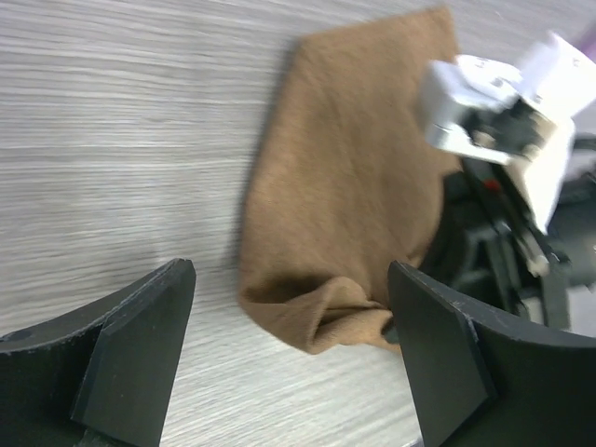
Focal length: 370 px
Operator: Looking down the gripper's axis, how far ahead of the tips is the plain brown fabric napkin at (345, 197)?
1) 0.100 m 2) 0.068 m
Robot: 1
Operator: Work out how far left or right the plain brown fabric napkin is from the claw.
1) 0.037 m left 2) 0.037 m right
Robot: 2
